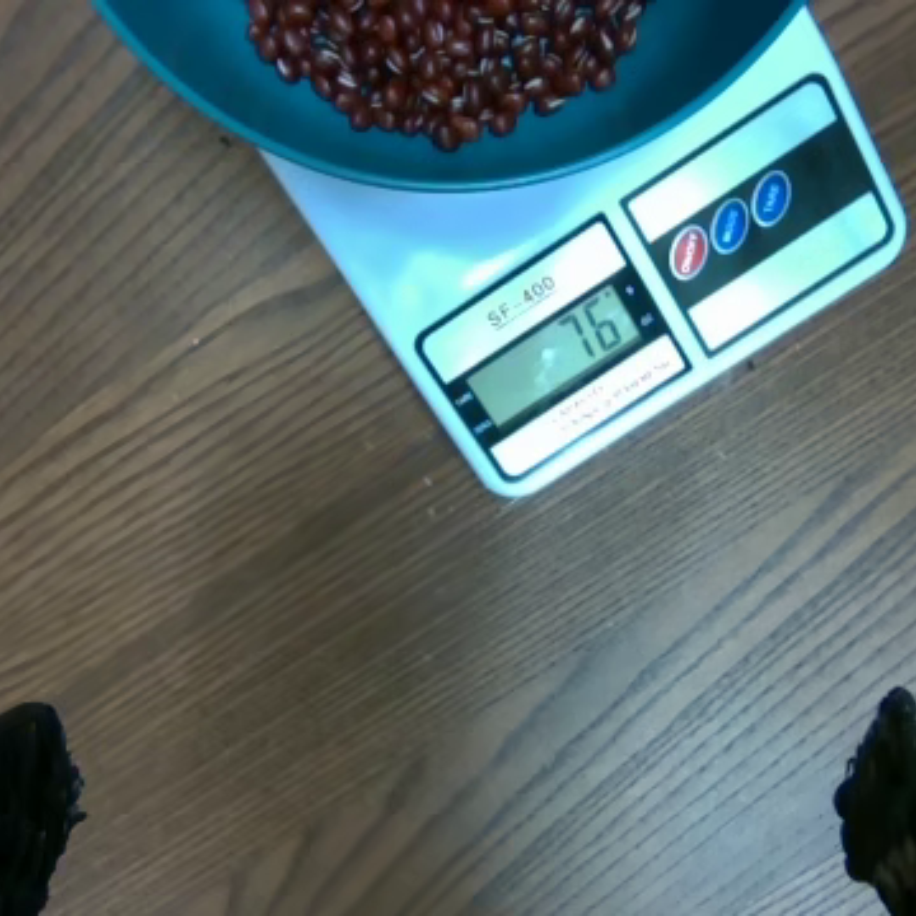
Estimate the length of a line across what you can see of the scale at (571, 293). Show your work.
Real size: about 15.3 cm
Edges: (384, 335), (831, 51)
Apparent size = sqrt((831 - 384)^2 + (335 - 51)^2) = 530 px
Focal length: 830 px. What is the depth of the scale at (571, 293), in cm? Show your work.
Distance = focal length * real size / apparent size = 830 * 15.3 / 530 = 24.0 cm
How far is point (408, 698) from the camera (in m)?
0.29
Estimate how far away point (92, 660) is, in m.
0.29
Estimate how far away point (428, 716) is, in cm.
29.2
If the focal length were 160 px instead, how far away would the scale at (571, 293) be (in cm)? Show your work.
Distance = focal length * real size / apparent size = 160 * 15.3 / 530 = 4.6 cm
